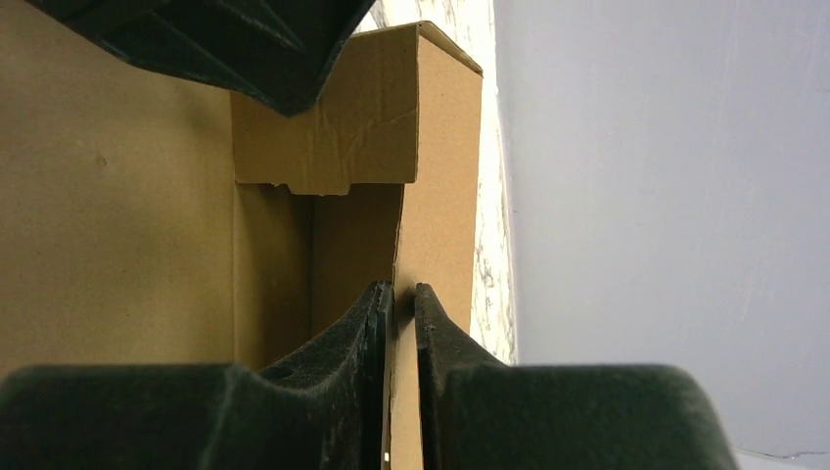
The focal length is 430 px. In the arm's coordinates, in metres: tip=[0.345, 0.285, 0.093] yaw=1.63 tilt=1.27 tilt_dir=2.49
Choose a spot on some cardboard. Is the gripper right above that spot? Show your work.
Cardboard: pixel (180, 263)
Spot straight below the gripper: (243, 277)
Offset right in the image ≈ -0.029 m
Offset up in the image ≈ 0.009 m
Image right, in the arm's axes = (cos(yaw), sin(yaw)) = (cos(1.63), sin(1.63)) = (-0.059, 0.998)
Image up, in the arm's axes = (-sin(yaw), cos(yaw)) = (-0.998, -0.059)
Move = offset right × image right + offset up × image up = -0.029 × (-0.059, 0.998) + 0.009 × (-0.998, -0.059) = (-0.007, -0.029) m
New position = tip + move = (0.345, 0.285) + (-0.007, -0.029) = (0.338, 0.256) m
Distance to move = √((-0.007)² + (-0.029)²) = 0.030 m
Lined up (within 0.02 m)? 0.030 ≥ 0.02, so no
